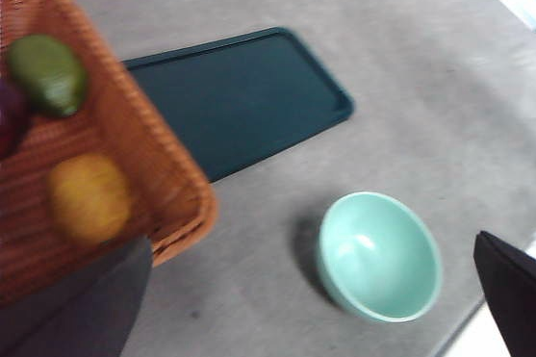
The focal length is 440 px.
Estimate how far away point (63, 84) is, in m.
0.363
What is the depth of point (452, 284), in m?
0.477
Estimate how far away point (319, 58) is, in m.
0.607
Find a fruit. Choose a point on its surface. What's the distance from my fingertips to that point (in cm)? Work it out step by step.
Where the fingertips would meet: at (318, 245), depth ≈ 12.3 cm
Fruit: at (90, 195), depth ≈ 32.3 cm
Ahead = object depth − fingertip depth = 32.3 − 12.3 = 20.0 cm
Right of the fingertips ≈ -16.6 cm
Down from the fingertips ≈ 1.1 cm
Total distance = √(ahead² + right² + down²) = √(20.0² + (-16.6)² + 1.1²) = 26.0 cm
